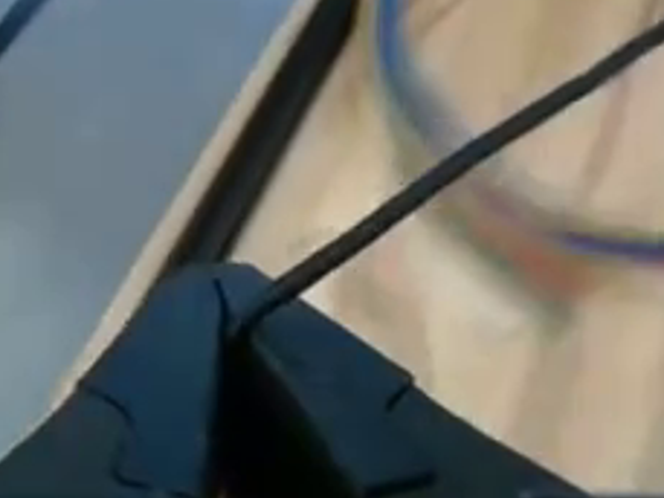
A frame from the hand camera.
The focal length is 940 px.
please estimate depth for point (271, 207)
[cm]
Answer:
47.7 centimeters
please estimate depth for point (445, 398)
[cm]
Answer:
41.0 centimeters
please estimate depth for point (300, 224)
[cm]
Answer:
47.0 centimeters
